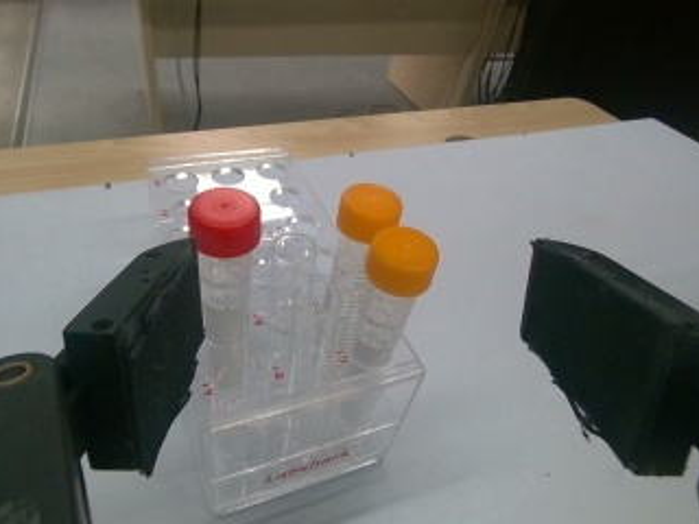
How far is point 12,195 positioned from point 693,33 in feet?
4.36

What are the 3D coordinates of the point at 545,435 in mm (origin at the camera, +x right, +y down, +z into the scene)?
(97, 87, 243)

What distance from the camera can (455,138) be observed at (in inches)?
20.25

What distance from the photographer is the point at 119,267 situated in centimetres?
27.8

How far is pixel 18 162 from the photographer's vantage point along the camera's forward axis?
36.9cm

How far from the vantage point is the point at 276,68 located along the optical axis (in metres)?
2.27

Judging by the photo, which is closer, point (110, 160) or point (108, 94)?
point (110, 160)

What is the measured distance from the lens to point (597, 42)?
4.255ft

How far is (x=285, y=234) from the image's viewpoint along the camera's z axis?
0.22 metres

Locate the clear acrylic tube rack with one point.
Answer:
[300,435]

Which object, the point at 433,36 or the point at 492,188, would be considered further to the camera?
the point at 433,36

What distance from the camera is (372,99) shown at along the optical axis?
85.54 inches

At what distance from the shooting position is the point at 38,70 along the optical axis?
1.95 m

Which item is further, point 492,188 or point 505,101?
point 505,101

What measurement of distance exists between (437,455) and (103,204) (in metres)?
0.27

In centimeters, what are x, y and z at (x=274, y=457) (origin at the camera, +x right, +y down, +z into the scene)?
(-2.8, 7.3, 17.5)

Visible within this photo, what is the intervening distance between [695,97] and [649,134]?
733mm

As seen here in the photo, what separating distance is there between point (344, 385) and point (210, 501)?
0.252 ft

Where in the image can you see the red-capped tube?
(223, 280)
